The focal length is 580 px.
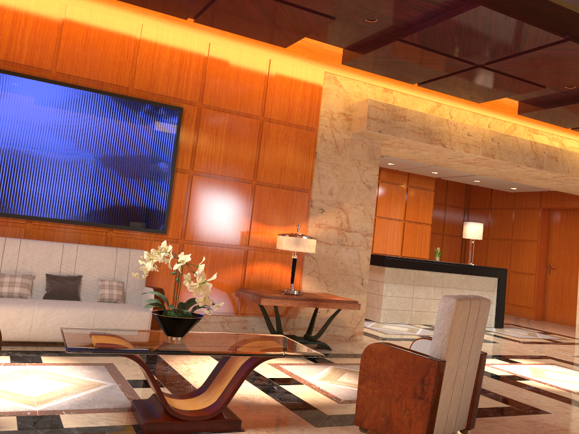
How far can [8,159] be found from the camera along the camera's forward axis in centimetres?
579

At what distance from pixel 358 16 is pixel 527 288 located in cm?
1058

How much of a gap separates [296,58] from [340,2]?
248 centimetres

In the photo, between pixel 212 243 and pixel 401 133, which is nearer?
pixel 212 243

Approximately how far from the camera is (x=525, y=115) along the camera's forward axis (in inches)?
308

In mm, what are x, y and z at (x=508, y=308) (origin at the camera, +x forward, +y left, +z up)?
(14382, -5454, -2264)

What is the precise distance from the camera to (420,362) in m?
3.60

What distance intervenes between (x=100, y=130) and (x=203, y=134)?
1.17 meters

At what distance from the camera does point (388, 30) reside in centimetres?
560

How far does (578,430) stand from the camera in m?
4.47

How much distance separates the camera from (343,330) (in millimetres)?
7698

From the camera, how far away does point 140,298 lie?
6126 mm

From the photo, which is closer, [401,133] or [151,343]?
[151,343]

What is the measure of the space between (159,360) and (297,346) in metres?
1.91

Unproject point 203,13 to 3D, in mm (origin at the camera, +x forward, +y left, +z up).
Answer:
(5475, 832, 1962)

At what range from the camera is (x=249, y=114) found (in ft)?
23.0

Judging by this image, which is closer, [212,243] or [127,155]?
[127,155]

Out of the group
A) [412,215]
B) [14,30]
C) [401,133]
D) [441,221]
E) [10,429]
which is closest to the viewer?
[10,429]

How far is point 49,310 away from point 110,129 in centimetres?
200

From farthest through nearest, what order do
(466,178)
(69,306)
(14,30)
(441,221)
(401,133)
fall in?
(441,221), (466,178), (401,133), (14,30), (69,306)

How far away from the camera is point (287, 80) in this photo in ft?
23.7

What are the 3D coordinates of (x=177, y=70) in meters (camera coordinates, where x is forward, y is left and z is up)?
(6.60, 1.29, 1.69)

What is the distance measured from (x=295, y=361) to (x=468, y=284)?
5864mm
